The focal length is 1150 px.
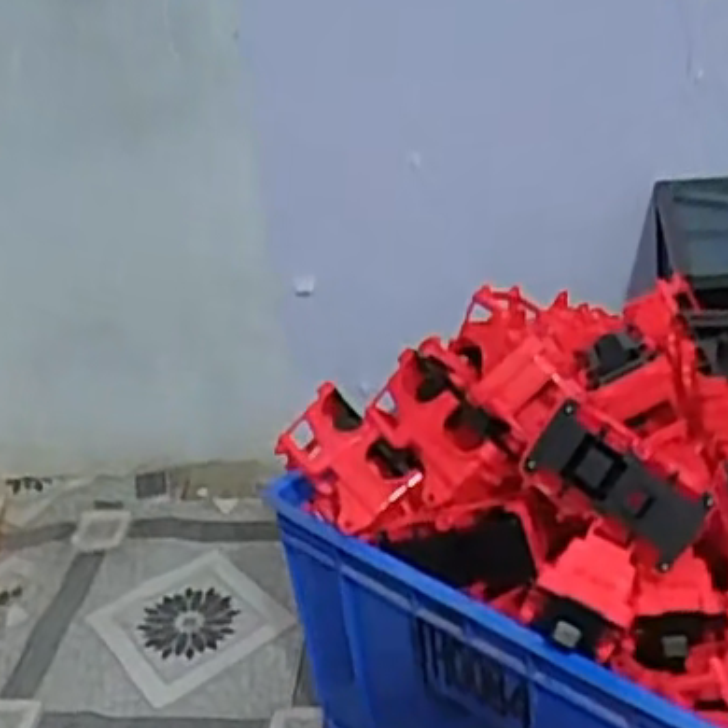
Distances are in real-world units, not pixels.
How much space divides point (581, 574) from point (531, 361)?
22.4 centimetres

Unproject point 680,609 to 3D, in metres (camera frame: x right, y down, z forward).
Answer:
(0.258, 0.200, 0.925)

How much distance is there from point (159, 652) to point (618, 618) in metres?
0.760

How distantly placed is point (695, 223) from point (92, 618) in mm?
941

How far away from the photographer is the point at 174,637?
1.500 meters

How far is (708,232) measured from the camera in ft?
4.667

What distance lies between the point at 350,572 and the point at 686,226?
65.6cm

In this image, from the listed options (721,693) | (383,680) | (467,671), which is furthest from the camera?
(383,680)

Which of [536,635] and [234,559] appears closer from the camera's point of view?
[536,635]

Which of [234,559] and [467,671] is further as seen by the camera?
[234,559]

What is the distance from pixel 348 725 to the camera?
4.206 feet

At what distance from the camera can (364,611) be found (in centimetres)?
113.6

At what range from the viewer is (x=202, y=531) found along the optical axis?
1.700m

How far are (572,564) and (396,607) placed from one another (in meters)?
0.232

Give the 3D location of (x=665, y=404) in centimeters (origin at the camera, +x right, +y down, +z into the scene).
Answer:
(28.1, 3.7, 105.9)

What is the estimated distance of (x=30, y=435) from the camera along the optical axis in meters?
1.869

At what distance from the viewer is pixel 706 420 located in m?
1.001

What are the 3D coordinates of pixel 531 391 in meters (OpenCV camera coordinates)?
(0.153, 0.025, 1.048)

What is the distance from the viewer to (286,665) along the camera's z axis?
1.452m

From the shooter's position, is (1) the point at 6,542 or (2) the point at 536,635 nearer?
(2) the point at 536,635

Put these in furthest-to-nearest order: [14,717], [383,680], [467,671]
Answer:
[14,717], [383,680], [467,671]

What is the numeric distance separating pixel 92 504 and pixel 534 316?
2.537ft

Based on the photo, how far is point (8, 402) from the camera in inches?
71.65
